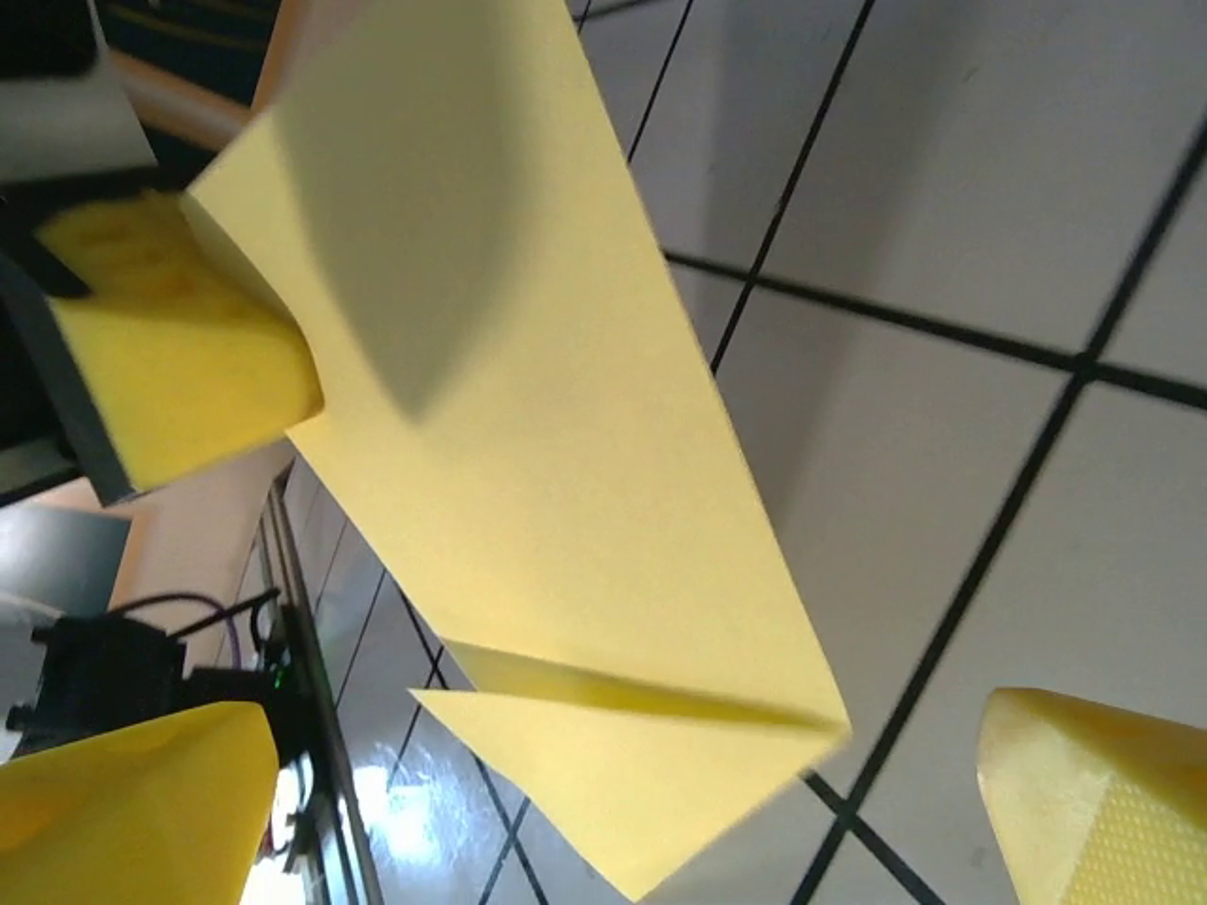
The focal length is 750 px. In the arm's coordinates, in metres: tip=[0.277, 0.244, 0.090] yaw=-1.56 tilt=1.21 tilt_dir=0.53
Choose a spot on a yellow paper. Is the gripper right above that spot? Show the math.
Yellow paper: at (521, 434)
Going straight down, the gripper lands at: (731, 745)
Gap right in the picture ≈ 0.000 m
Gap up in the picture ≈ 0.038 m
Picture right, in the arm's axes = (cos(yaw), sin(yaw)) = (cos(-1.56), sin(-1.56)) = (0.011, -1.000)
Picture up, in the arm's axes = (-sin(yaw), cos(yaw)) = (1.000, 0.011)
Move = gap right × picture right + gap up × picture up = 0.000 × (0.011, -1.000) + 0.038 × (1.000, 0.011) = (0.038, 0.000) m
Goal = tip + move = (0.277, 0.244) + (0.038, 0.000) = (0.315, 0.244) m
Distance to move = √(0.038² + 0.000²) = 0.038 m
Lined up (within 0.02 m)? 0.038 ≥ 0.02, so no
